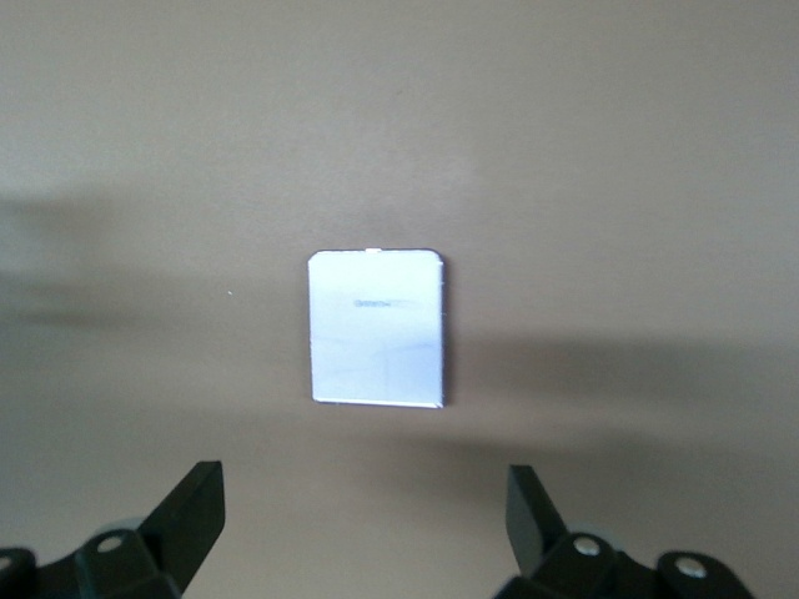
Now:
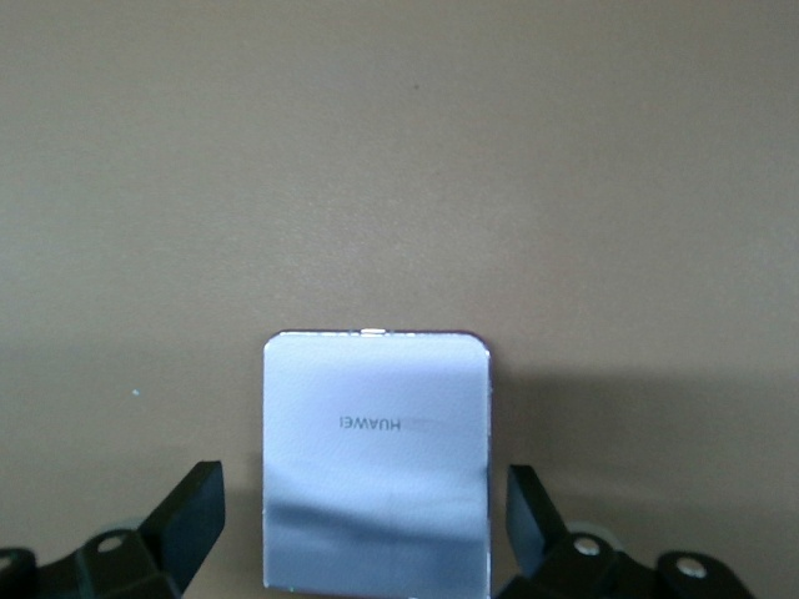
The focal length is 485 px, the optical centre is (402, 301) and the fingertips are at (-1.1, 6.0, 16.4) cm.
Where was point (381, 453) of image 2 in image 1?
[379, 321]
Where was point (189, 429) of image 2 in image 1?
[264, 314]
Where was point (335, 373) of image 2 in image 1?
[350, 274]
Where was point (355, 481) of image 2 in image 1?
[364, 337]
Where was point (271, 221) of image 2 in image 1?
[309, 183]
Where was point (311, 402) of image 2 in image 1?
[337, 292]
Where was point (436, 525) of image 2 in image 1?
[411, 362]
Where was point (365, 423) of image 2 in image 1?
[369, 304]
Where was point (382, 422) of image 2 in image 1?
[379, 303]
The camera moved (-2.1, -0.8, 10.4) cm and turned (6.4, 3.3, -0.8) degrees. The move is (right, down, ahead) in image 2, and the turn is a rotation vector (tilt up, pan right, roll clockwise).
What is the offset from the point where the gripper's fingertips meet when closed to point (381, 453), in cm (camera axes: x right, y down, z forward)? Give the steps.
Same point in image 1: (379, 321)
Lens distortion: small
Without the rotation = (379, 321) rotated by (-6.4, -3.3, 0.8) degrees = (350, 375)
Disparity in y = 375 - 453 = -78 px
Pixels from centre = 375 - 301 = 74 px
Depth = (focal length * move down - pixels from centre * move ahead) / disparity = (485 * (-0.8) - 74 * 10.4) / (-78) = (-388 - 769.6) / (-78) = -1157.6 / (-78) = 14.8 cm
Right of the camera = (x - centre x) * depth / focal length = (381 - 402) * 14.8 / 485 = -0.6 cm
Down from the camera = (y - centre y) * depth / focal length = (453 - 301) * 14.8 / 485 = 4.6 cm
Offset = (right, down, depth) - fingertips = (-0.6, 4.6, 14.8) - (-1.1, 6.0, 16.4) = (0.5, -1.4, -1.6) cm
Between the fingers? maybe
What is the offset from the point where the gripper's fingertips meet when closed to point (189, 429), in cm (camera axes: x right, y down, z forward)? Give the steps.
Same point in image 1: (264, 314)
Lens distortion: small
Without the rotation = (264, 314) rotated by (-6.4, -3.3, 0.8) degrees = (231, 367)
Disparity in y = 367 - 429 = -62 px
Pixels from centre = 367 - 301 = 66 px
Depth = (focal length * move down - pixels from centre * move ahead) / disparity = (485 * (-0.8) - 66 * 10.4) / (-62) = (-388 - 686.4) / (-62) = -1074.4 / (-62) = 17.3 cm
Right of the camera = (x - centre x) * depth / focal length = (189 - 402) * 17.3 / 485 = -7.6 cm
Down from the camera = (y - centre y) * depth / focal length = (429 - 301) * 17.3 / 485 = 4.6 cm
Offset = (right, down, depth) - fingertips = (-7.6, 4.6, 17.3) - (-1.1, 6.0, 16.4) = (-6.5, -1.4, 0.9) cm
Between the fingers? no
